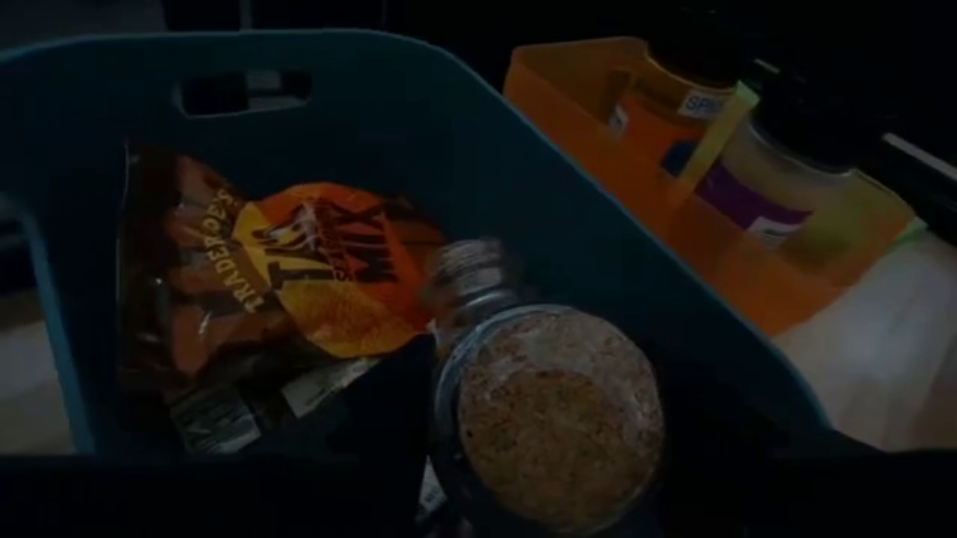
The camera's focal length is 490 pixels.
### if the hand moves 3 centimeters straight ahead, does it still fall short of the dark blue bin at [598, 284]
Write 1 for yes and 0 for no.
1

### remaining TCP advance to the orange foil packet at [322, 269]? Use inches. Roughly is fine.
around 2 inches

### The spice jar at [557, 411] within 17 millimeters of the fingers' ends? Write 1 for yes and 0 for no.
0

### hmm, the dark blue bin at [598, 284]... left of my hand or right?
right

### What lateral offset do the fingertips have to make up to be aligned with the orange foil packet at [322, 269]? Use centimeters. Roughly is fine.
6 centimeters left

